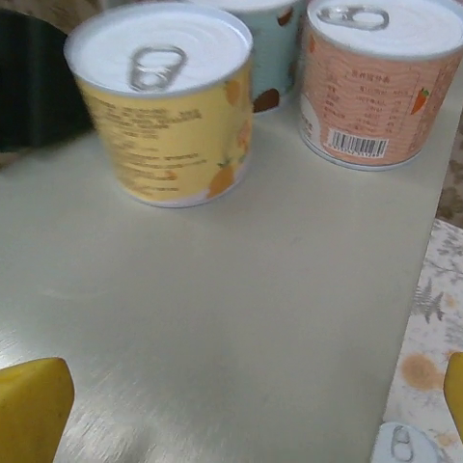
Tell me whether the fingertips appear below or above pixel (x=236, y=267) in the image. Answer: below
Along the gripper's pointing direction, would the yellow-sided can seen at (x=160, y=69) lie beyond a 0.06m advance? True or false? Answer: true
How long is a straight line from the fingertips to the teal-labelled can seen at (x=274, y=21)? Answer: approx. 0.166m
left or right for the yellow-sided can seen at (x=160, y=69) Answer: left
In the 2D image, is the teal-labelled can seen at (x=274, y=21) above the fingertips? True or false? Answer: true
